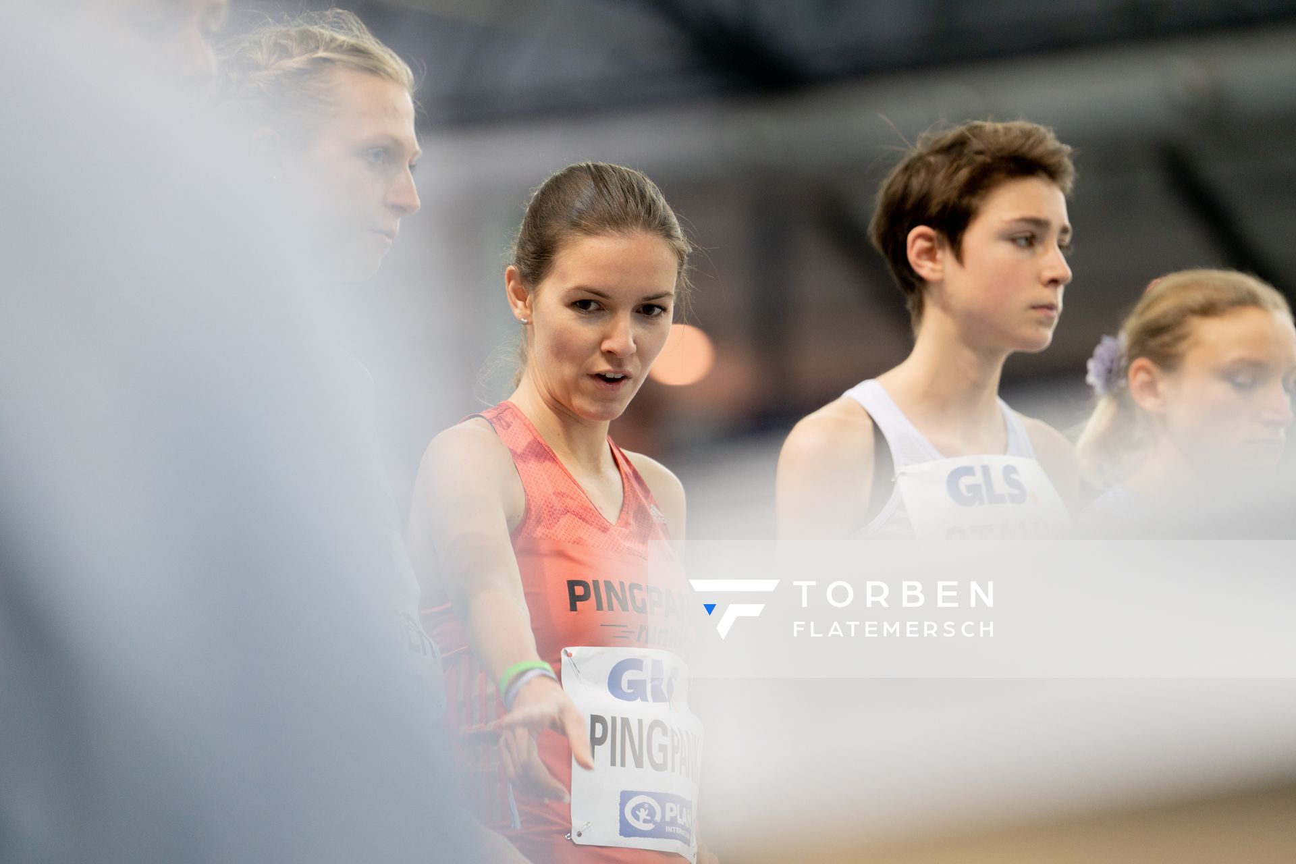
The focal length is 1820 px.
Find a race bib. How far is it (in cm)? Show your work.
Position in the image: (981, 499)
Opposite edges: (900, 493), (1066, 505)
Apparent span = √((1066 - 900)² + (505 - 493)²) = 166 px
Physical span ≈ 21.0 cm
Distance from the camera = focal length × physical span / apparent span = 1820 × 21.0 / 166 = 230.2 cm
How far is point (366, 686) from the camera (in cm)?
102.1
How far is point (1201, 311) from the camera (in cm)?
252.8
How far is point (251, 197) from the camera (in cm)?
102.2
